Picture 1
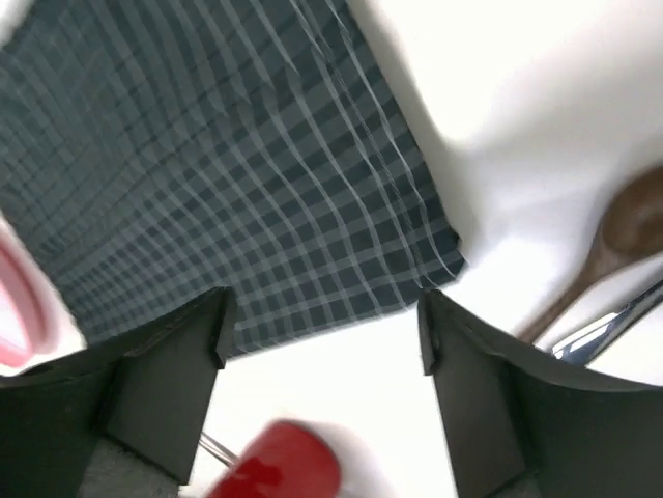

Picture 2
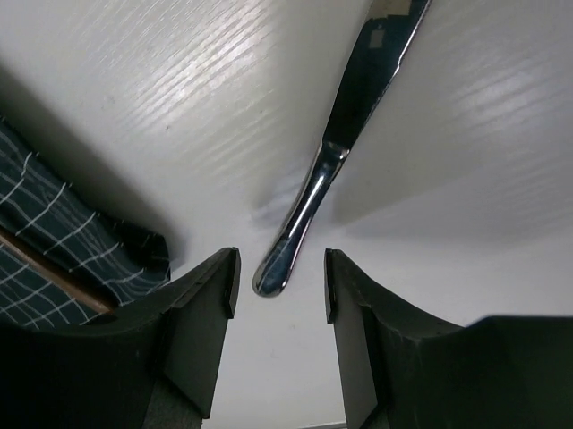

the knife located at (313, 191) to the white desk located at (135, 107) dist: 78 millimetres
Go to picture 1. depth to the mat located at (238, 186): 254 millimetres
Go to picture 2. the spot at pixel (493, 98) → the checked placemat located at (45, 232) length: 210 millimetres
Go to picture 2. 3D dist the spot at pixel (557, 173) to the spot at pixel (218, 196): 134 millimetres
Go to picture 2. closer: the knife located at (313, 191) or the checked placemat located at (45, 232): The knife
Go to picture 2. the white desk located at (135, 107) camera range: 137 millimetres
